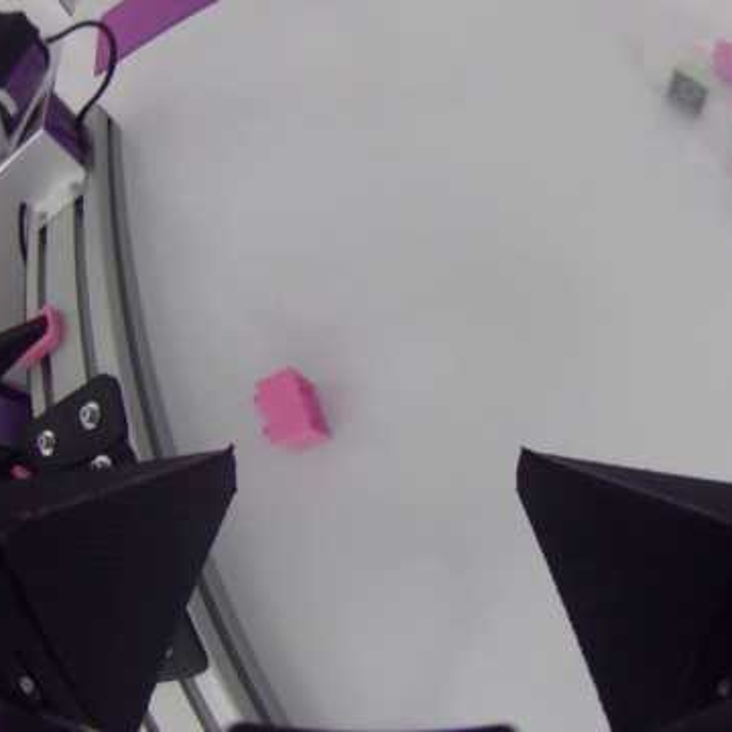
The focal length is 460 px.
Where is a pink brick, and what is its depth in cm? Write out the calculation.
Position in the image: (285, 399)
Opposite edges: (276, 375), (302, 448)
Size in pixels = sqrt((302 - 276)^2 + (448 - 375)^2) = 77 px
Real size ≈ 3.5 cm
Distance = focal length * real size / size in pixels = 460 * 3.5 / 77 = 20.9 cm
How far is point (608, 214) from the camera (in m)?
0.235
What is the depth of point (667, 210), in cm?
22.9
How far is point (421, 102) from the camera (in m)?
0.286
